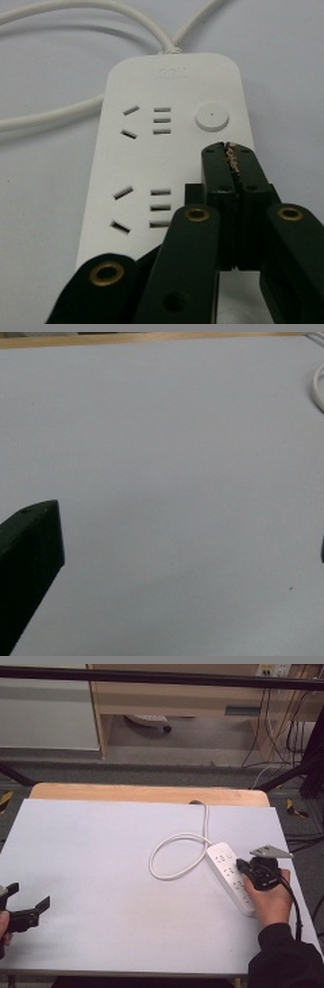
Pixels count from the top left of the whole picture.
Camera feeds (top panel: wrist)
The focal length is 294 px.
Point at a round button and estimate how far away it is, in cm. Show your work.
Location: (213, 118)
Edges: (196, 117), (228, 117)
Size in pixels = 228 − 196 = 32 px
Physical size ≈ 1.3 cm
Depth = focal length × physical size ÷ size in pixels = 294 × 1.3 ÷ 32 = 11.9 cm
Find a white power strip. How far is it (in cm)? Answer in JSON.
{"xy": [165, 150], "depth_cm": 11.5}
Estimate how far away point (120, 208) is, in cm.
10.3
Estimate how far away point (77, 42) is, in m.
0.207
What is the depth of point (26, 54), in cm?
20.1
